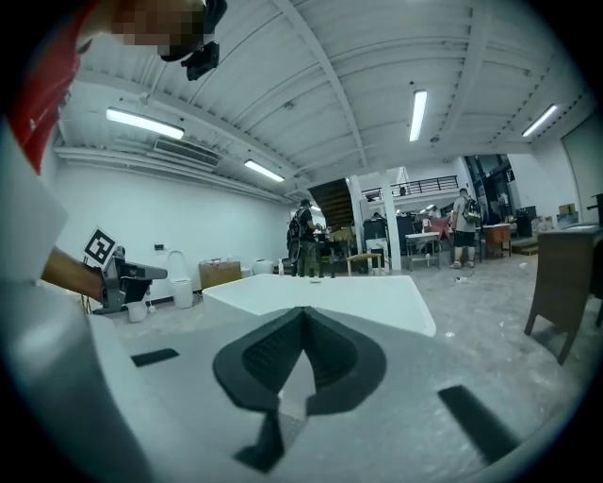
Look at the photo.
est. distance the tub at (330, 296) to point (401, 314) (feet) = 1.3
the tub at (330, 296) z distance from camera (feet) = 2.6
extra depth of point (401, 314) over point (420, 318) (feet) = 0.2
